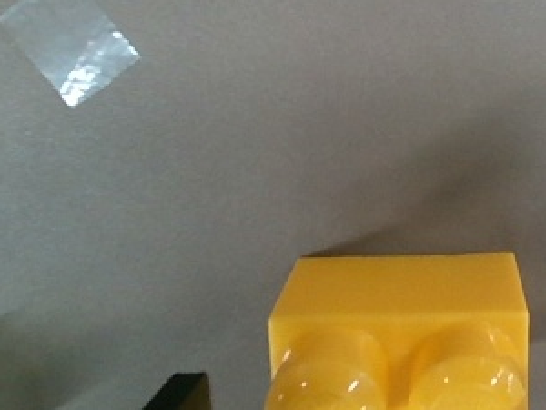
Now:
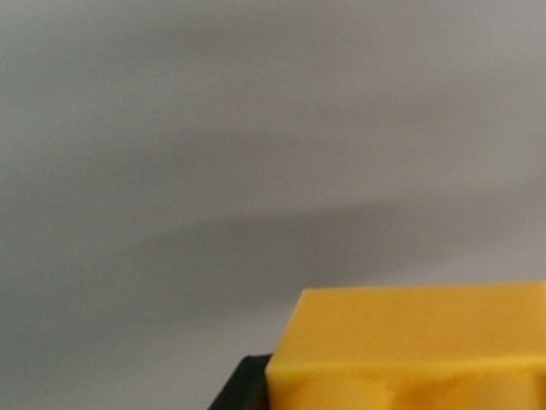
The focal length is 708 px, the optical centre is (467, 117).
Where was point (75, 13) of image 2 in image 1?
out of view
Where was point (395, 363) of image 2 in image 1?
moved
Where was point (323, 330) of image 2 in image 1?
moved
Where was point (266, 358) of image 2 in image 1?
on the gripper
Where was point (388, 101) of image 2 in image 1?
out of view
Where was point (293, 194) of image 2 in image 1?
out of view
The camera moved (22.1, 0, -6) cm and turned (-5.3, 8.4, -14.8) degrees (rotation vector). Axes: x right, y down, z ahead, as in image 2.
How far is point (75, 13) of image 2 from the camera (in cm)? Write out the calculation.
Match in image 1: out of view, so can't triangulate
Depth ≈ 26.1 cm
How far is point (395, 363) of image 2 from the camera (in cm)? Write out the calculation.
Match in image 1: it moved, so can't triangulate
Depth ≈ 14.1 cm
